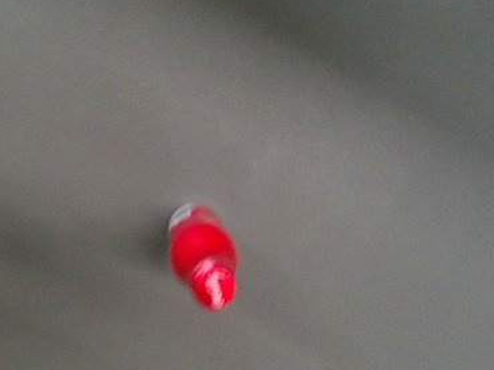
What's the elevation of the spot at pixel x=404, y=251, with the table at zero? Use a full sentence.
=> The spot at pixel x=404, y=251 is 0.0 centimetres above the table.
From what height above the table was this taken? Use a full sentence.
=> The lens's height over the table is 47.6 centimetres.
